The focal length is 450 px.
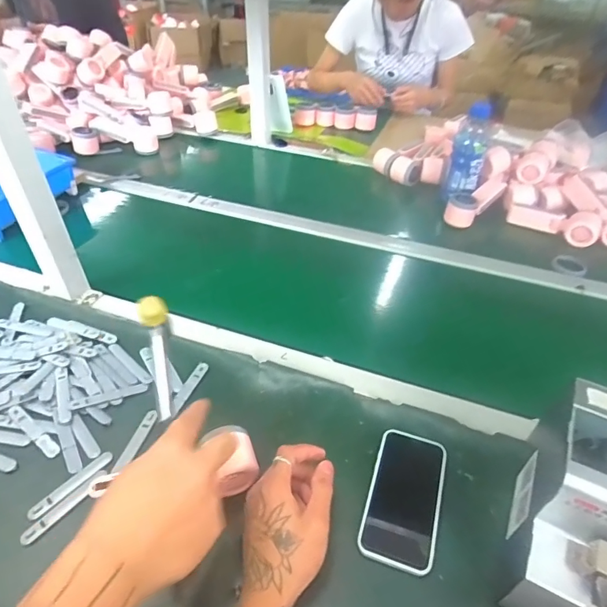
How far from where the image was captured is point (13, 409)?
554 millimetres

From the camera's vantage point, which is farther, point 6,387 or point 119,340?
point 119,340

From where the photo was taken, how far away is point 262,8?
0.989 m

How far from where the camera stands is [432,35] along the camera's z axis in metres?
1.370

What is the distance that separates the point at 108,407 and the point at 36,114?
922 millimetres

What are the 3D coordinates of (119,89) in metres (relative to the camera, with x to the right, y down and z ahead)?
(-0.491, -0.571, 1.198)

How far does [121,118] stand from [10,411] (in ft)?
2.799

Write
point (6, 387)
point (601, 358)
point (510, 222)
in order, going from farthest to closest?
point (601, 358) > point (510, 222) > point (6, 387)

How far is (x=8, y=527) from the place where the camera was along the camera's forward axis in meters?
0.464

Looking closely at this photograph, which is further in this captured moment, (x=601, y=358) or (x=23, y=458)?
(x=601, y=358)

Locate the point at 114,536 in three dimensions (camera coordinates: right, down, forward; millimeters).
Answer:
(-128, 158, 304)

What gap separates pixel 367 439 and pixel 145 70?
123.8 centimetres

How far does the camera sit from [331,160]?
1137 millimetres

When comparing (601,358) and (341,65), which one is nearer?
(601,358)

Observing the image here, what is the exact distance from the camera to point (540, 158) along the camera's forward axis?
3.121 feet

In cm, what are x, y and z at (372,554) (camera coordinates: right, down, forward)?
(6.8, 24.9, 44.6)

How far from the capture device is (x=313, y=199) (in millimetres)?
1232

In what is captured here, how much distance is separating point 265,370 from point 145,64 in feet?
3.652

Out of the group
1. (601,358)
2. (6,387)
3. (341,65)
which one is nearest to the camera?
(6,387)

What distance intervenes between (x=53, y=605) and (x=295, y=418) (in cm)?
32.5

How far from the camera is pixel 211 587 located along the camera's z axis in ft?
1.465

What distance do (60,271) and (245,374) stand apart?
32.4 centimetres

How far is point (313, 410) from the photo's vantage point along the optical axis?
0.565m
